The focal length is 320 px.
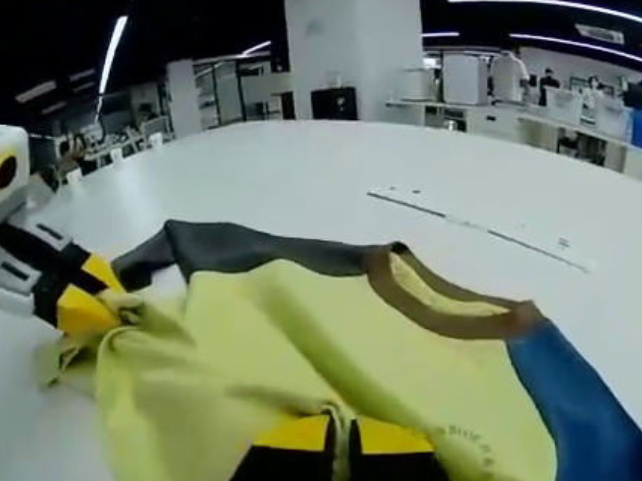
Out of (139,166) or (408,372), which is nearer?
(408,372)

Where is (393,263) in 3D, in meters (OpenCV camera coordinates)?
(0.057, 0.018, 0.244)

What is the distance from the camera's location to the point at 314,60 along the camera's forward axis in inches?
107.88

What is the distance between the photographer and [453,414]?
113 mm

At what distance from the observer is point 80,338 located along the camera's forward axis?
163 mm

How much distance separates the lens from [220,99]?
569.4 centimetres

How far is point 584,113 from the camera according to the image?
143.9cm

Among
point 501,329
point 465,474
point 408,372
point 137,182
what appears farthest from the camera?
point 137,182

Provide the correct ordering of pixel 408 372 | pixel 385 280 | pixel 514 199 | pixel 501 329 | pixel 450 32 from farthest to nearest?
pixel 450 32 → pixel 514 199 → pixel 385 280 → pixel 501 329 → pixel 408 372

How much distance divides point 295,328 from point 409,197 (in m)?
0.266

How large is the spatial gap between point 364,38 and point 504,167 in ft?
8.017

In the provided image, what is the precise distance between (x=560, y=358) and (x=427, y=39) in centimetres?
659.3

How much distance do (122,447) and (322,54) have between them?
3148mm

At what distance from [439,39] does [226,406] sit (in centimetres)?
687.2

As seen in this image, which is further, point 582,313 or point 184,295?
point 184,295

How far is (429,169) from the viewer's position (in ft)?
1.683

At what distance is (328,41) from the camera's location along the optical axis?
2.532 meters

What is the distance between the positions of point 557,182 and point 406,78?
220.8 centimetres

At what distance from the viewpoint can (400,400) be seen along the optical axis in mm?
123

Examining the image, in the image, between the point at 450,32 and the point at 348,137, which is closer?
the point at 348,137

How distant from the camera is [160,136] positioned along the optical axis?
1431 millimetres

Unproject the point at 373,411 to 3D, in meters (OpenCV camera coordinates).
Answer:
(0.024, 0.077, 0.127)

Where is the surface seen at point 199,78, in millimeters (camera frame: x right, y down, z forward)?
(-2390, -3213, 5323)
